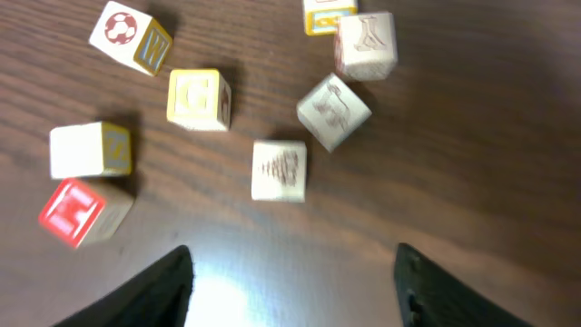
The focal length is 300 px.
Query: If you covered the half of the photo that doesn't show the cream cube at (89,145), which half would stay visible, left or right?
Result: left
Query: If the cream cube at (89,145) is the target, is a rightward correction in the camera view the wrong move?
Result: yes
